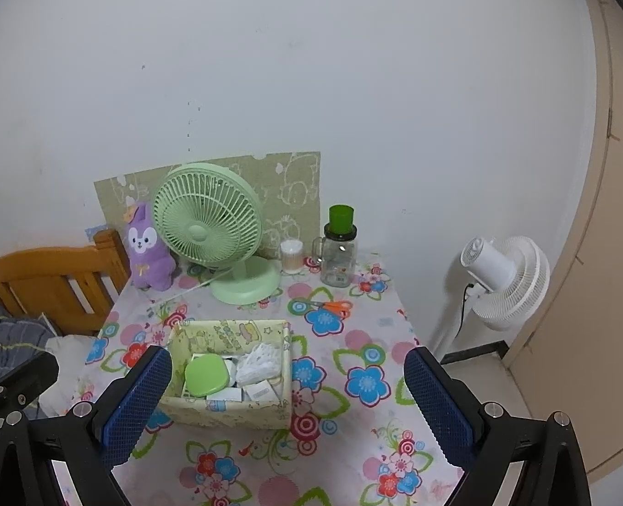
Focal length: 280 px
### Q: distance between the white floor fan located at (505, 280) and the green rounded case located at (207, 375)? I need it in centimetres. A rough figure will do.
~76cm

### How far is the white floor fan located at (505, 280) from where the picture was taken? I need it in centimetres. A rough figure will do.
About 65cm from the camera.

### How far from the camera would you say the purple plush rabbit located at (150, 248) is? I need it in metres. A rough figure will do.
It's roughly 0.60m from the lens.

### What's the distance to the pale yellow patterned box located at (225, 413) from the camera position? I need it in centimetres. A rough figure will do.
That's 32cm.

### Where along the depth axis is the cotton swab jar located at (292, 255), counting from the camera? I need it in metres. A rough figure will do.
I'd estimate 0.67m.

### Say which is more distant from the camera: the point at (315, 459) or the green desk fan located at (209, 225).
The green desk fan located at (209, 225) sits farther back.

